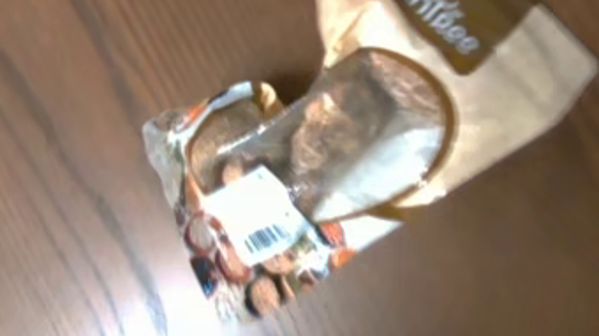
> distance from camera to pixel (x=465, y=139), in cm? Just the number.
27.8
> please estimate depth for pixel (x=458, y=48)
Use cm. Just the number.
26.5
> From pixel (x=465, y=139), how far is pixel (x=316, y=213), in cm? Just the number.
8.1
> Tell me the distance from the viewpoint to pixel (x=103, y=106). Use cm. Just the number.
32.4
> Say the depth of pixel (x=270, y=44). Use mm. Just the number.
313
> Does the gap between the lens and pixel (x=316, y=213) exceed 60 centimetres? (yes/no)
no
